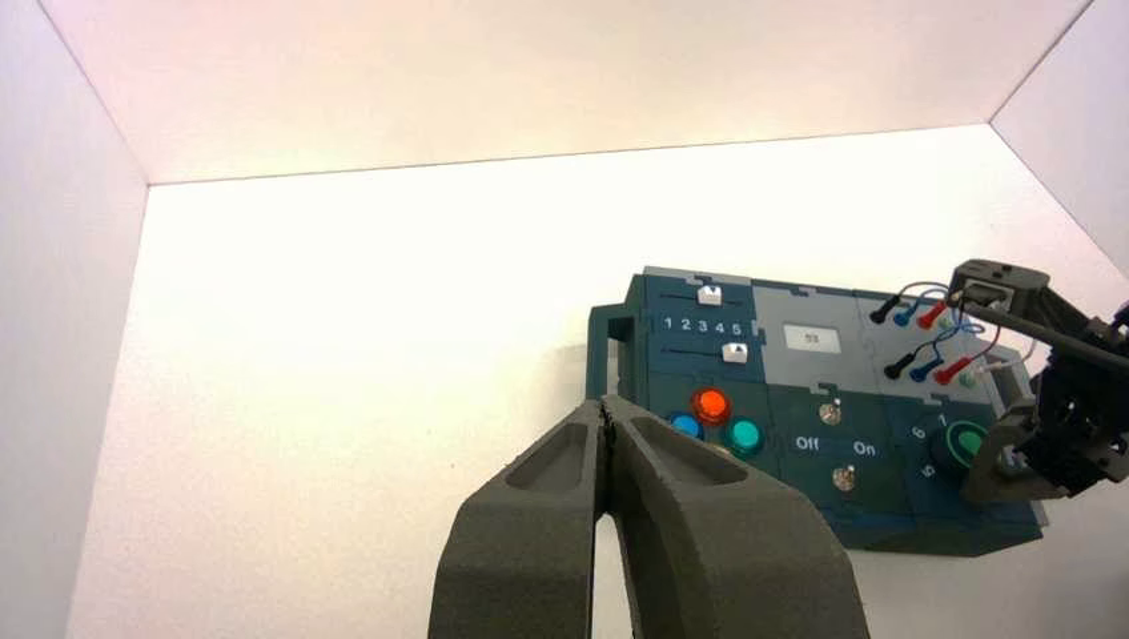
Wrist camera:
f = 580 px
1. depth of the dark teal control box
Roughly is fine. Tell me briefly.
19 inches or so.
